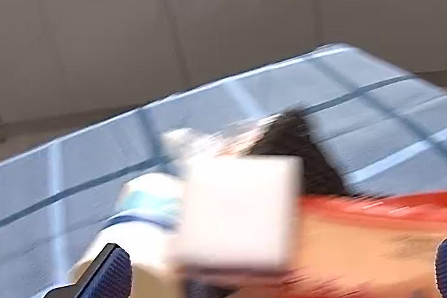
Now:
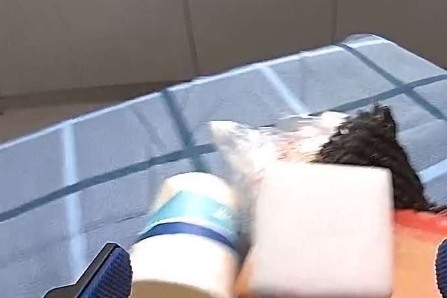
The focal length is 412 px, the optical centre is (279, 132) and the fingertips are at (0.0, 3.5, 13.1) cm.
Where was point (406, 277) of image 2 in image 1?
[320, 254]
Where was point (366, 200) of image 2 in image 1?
[274, 184]
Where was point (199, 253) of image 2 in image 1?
[148, 241]
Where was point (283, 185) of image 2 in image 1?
[205, 175]
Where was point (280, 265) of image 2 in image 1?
[198, 243]
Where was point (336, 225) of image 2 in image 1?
[246, 206]
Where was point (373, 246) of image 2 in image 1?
[277, 223]
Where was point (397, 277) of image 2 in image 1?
[308, 253]
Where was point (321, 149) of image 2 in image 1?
[254, 145]
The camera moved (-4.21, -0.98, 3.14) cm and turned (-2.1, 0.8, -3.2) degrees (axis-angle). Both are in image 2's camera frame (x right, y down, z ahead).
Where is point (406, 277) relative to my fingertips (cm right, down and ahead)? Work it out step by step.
Same point in image 1: (320, 254)
Lens distortion: too large to triangulate
Estimated depth ~ 16.3 cm
Right of the camera ~ 5.5 cm
Down from the camera ~ 6.2 cm
Offset = (right, down, depth) - fingertips = (5.5, 6.2, 16.3) - (0.0, 3.5, 13.1) = (5.5, 2.7, 3.2) cm
Would closing now pinch that exact spot? no
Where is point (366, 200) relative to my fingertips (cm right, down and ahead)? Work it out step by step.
Same point in image 1: (274, 184)
Lens distortion: small
With the camera's turn undone = (274, 184) rotated by (2.1, -0.8, 3.2) degrees = (266, 168)
Parallax in x = 266 - 366 = -100 px
Pixels from centre = 266 - 279 = -13 px
Depth = (focal length * move right - pixels from centre * move ahead) / parallax = (412 * (-4.21) - (-13) * 3.14) / (-100) = (-1734.52 - (-40.82)) / (-100) = -1693.7 / (-100) = 16.9 cm
Right of the camera = (x - centre x) * depth / focal length = (366 - 279) * 16.9 / 412 = 3.6 cm
Down from the camera = (y - centre y) * depth / focal length = (200 - 132) * 16.9 / 412 = 2.8 cm
Offset = (right, down, depth) - fingertips = (3.6, 2.8, 16.9) - (0.0, 3.5, 13.1) = (3.6, -0.7, 3.8) cm
Would closing now pinch that exact spot? no
